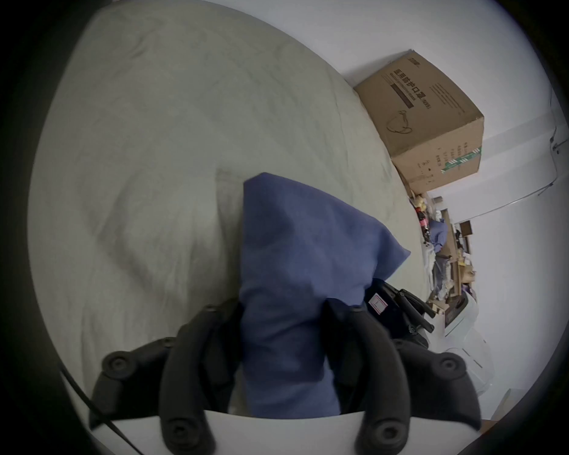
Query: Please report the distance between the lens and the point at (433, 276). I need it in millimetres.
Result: 810 millimetres
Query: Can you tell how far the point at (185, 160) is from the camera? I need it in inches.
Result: 4.0 inches
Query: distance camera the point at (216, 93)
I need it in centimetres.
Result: 13.0 centimetres
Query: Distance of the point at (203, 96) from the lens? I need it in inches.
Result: 4.7 inches
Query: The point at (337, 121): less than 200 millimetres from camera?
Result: No
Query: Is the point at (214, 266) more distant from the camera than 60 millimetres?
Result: Yes
